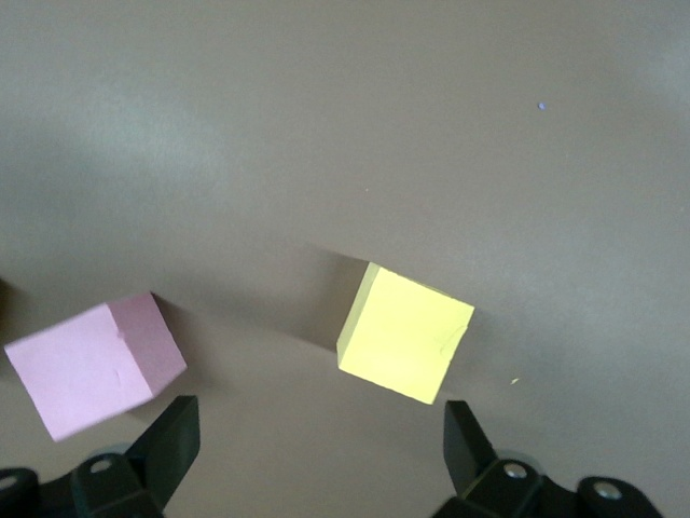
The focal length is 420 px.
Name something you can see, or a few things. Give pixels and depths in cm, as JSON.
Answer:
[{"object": "pink block", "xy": [92, 363], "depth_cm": 23.4}, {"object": "yellow block", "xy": [405, 334], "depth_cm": 23.9}]

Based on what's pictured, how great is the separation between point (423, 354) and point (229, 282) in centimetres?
14.2

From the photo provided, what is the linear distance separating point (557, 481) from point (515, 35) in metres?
0.326

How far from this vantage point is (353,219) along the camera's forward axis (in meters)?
0.293

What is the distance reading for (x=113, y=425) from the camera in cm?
29.6

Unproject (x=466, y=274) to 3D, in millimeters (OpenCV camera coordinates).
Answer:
(84, 8, 298)

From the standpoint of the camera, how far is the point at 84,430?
0.971 ft

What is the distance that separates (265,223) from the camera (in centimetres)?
29.1

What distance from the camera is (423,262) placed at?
0.973 ft

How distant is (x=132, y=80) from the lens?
28.1cm

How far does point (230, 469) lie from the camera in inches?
11.85

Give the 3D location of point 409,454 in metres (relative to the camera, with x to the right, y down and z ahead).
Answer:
(0.045, 0.140, 0.306)

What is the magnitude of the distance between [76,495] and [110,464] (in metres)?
0.011

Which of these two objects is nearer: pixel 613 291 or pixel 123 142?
pixel 123 142

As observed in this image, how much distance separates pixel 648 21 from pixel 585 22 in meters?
0.044

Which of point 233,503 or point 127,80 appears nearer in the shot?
point 127,80

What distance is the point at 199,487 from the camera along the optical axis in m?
0.301
